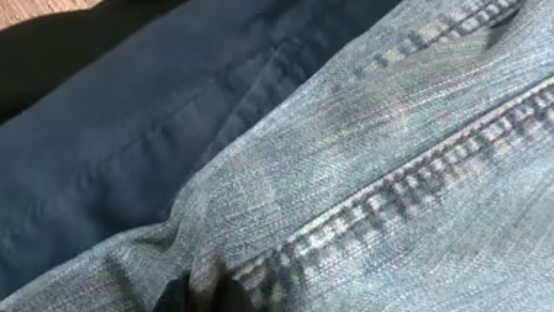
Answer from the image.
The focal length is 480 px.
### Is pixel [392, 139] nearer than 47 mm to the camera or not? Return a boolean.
False

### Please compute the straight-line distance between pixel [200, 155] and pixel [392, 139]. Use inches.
2 in

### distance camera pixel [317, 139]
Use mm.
110 mm

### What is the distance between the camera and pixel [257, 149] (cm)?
11 cm

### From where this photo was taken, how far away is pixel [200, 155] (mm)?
111 mm

